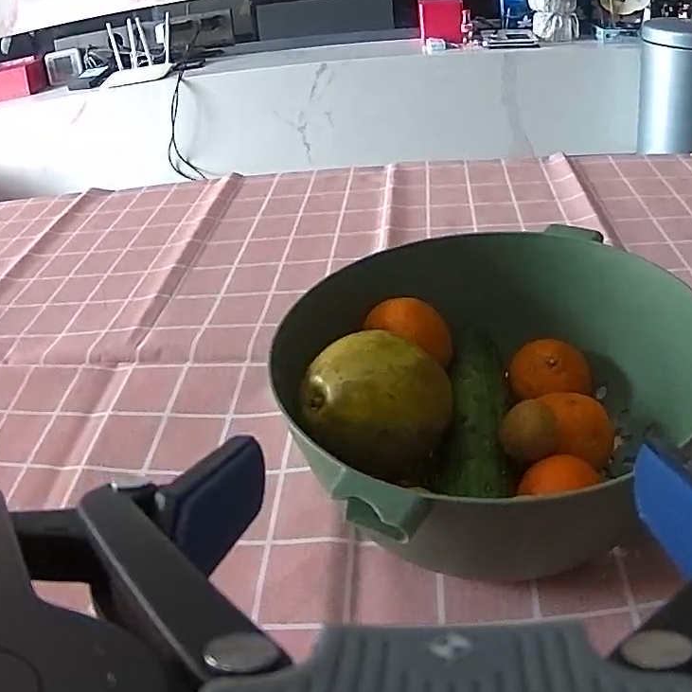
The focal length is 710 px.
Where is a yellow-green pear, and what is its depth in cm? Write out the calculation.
Location: (379, 399)
Opposite edges: (307, 365), (446, 436)
Size in the image = sqrt((446 - 307)**2 + (436 - 365)**2) = 156 px
True size ~ 6.3 cm
Depth = focal length * true size / size in the image = 710 * 6.3 / 156 = 28.7 cm
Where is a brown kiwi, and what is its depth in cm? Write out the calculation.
Location: (527, 430)
Opposite edges: (517, 404), (539, 461)
Size in the image = sqrt((539 - 517)**2 + (461 - 404)**2) = 61 px
True size ~ 2.5 cm
Depth = focal length * true size / size in the image = 710 * 2.5 / 61 = 29.1 cm
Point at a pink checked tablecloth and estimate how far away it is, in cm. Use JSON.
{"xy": [85, 305], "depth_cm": 49.0}
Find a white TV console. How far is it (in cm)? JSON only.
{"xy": [369, 97], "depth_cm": 178.2}
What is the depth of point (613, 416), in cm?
35.5
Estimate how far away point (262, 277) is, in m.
0.516
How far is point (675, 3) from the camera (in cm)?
192.8
